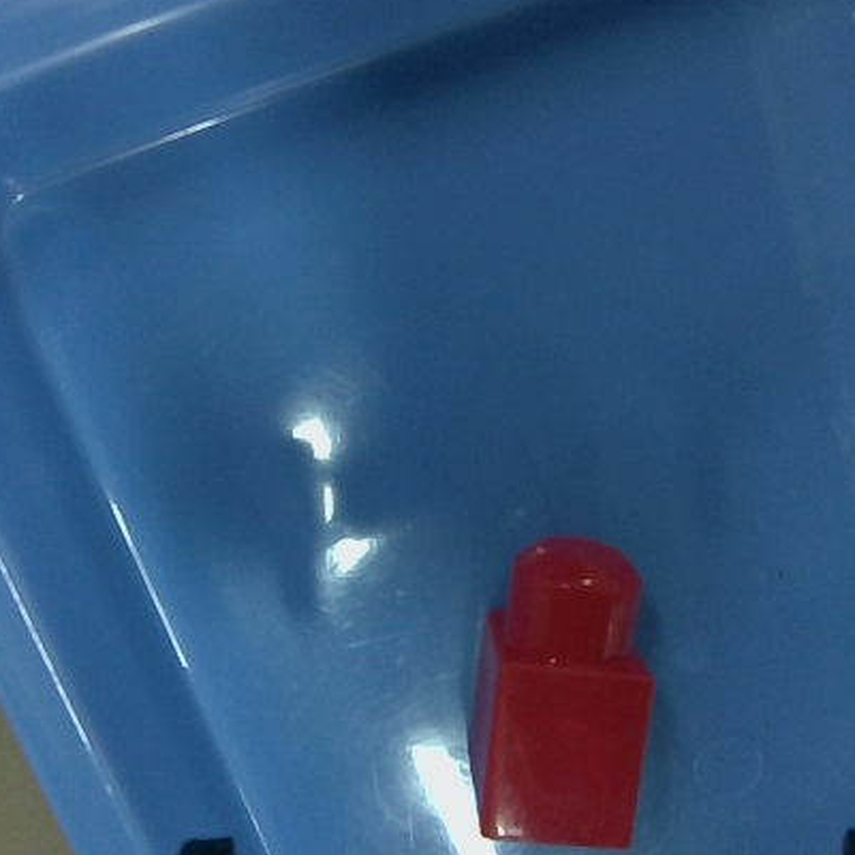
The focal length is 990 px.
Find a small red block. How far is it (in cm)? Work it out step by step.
Position in the image: (567, 695)
Endpoints: (544, 843), (587, 540)
Size in pixels = √((587 - 544)² + (843 - 540)²) = 306 px
Actual size ≈ 5.9 cm
Depth = focal length × actual size / size in pixels = 990 × 5.9 / 306 = 19.1 cm
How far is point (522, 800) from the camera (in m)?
0.188
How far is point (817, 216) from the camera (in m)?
0.192
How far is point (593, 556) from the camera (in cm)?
19.4
